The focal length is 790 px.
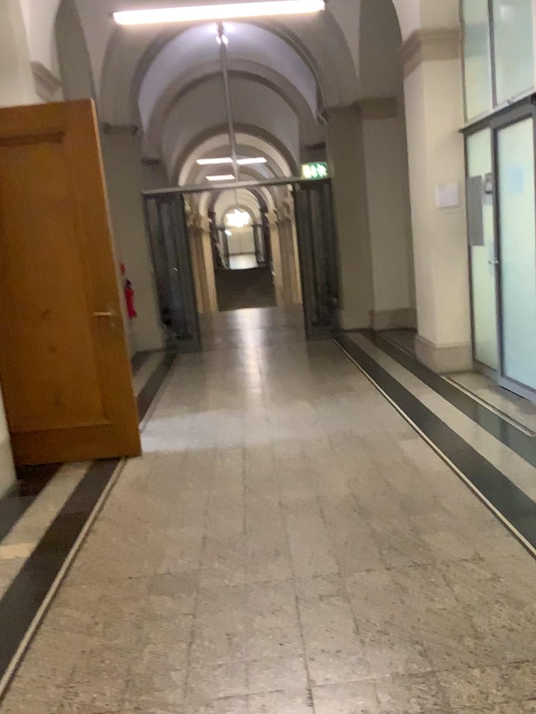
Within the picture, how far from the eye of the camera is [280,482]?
15.0 feet

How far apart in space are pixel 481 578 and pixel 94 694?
1.53 m

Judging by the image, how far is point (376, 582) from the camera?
3.14 meters

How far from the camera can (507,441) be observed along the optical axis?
15.9 feet

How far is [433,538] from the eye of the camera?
354 centimetres

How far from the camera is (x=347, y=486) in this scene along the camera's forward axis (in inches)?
172

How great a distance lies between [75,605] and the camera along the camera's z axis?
3210 millimetres

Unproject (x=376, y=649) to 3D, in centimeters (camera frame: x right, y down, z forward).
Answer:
(37, 100, 263)

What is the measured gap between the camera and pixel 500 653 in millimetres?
2528

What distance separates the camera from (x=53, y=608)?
126 inches

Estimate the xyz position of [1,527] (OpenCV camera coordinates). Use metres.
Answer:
(-1.43, 0.91, 4.24)

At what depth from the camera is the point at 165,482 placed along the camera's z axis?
4764 millimetres

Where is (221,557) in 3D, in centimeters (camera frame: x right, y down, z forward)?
(-22, 91, 357)
